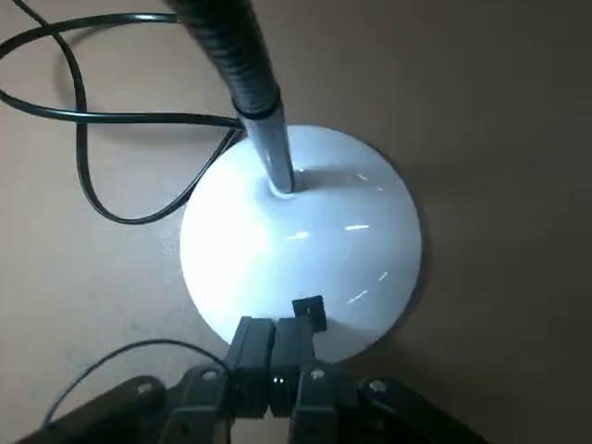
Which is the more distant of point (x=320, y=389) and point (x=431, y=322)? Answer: Point (x=431, y=322) is further.
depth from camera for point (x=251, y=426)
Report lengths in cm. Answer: About 20.8 cm.
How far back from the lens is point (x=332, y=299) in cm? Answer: Point (x=332, y=299) sits about 20.2 cm away.
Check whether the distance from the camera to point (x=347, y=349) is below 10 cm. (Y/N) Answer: N
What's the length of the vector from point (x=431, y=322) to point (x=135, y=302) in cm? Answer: approx 17.7 cm
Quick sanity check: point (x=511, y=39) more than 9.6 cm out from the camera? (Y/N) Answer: Y
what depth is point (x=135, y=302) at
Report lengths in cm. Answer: The depth is 21.7 cm.
